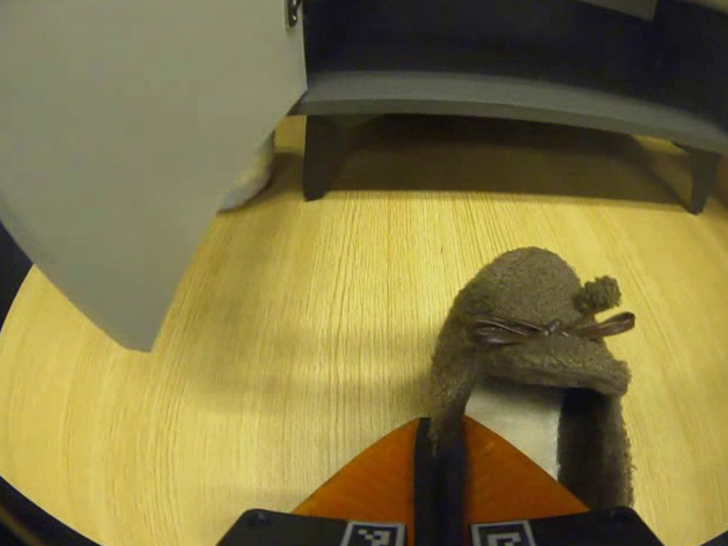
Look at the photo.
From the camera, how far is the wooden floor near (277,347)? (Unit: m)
0.264 metres.

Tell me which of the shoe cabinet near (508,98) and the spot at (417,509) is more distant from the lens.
The shoe cabinet near (508,98).

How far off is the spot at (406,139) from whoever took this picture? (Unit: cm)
44.9 centimetres.

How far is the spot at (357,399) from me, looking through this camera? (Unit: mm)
234 millimetres.

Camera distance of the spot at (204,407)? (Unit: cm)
23.2 centimetres.

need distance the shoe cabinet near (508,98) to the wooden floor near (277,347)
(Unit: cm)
30.1 centimetres.

